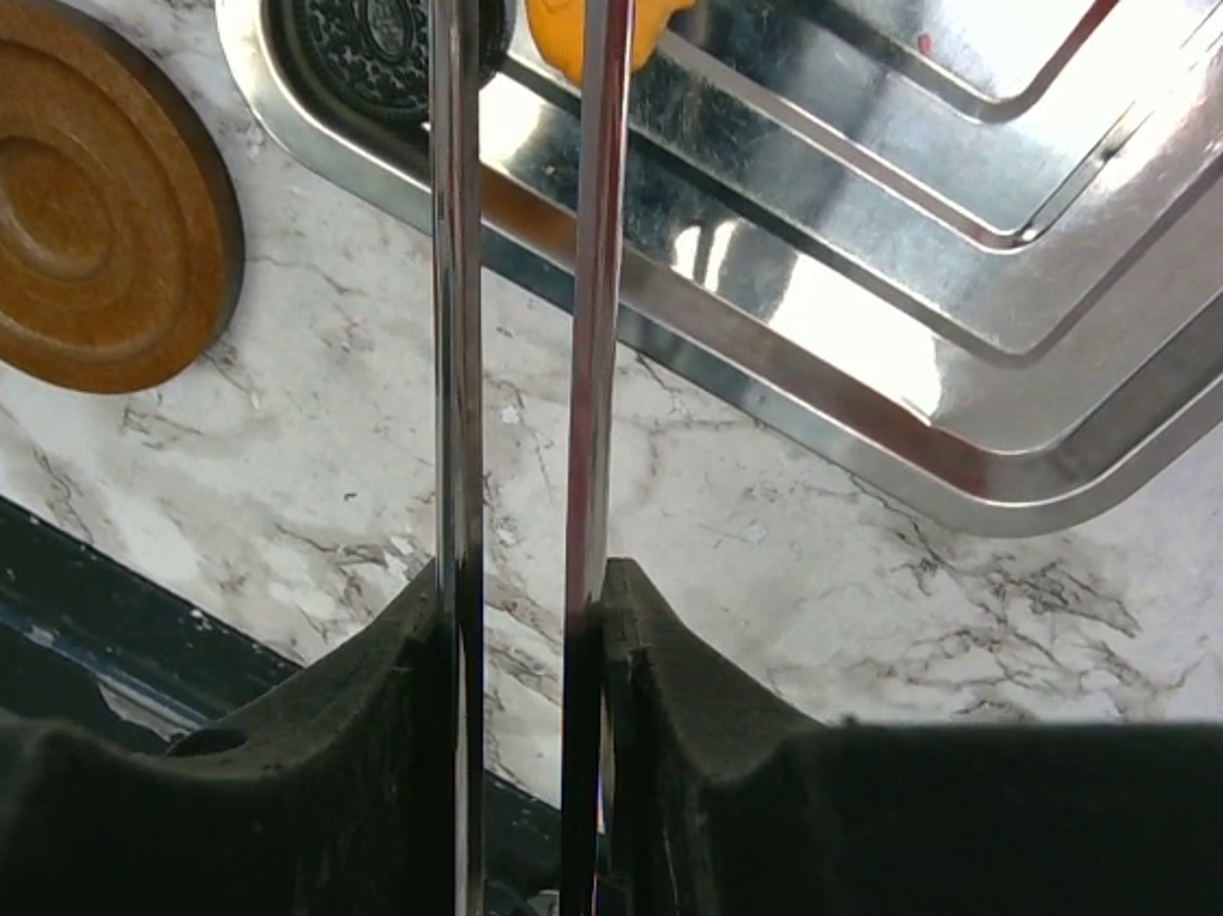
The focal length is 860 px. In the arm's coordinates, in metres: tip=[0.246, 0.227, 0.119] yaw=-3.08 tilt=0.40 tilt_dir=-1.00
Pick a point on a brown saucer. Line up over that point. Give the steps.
Brown saucer: pixel (55, 201)
Spot straight below the gripper: (613, 343)
Gap right in the picture ≈ -0.157 m
Gap up in the picture ≈ 0.033 m
Picture right, in the arm's axes = (cos(yaw), sin(yaw)) = (cos(-3.08), sin(-3.08)) = (-0.998, -0.062)
Picture up, in the arm's axes = (-sin(yaw), cos(yaw)) = (0.062, -0.998)
Move = gap right · picture right + gap up · picture up = -0.157 · (-0.998, -0.062) + 0.033 · (0.062, -0.998) = (0.159, -0.023) m
New position = tip + move = (0.246, 0.227) + (0.159, -0.023) = (0.405, 0.204) m
Distance to move = √(0.159² + (-0.023)²) = 0.161 m
Lined up before the move (within 0.02 m)? 0.161 ≥ 0.02, so no
